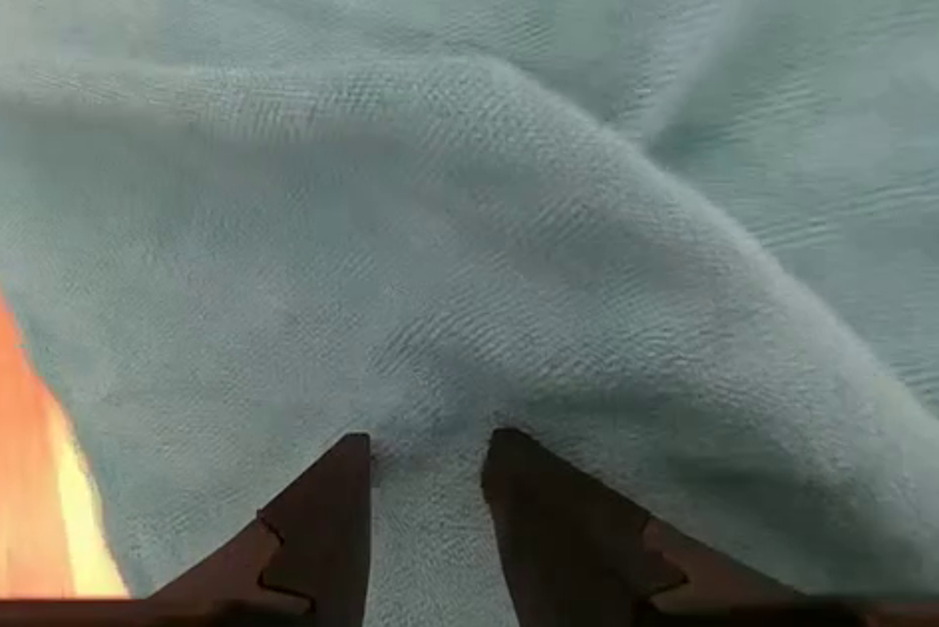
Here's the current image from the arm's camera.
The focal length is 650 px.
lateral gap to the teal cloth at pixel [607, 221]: 2.3 centimeters to the right
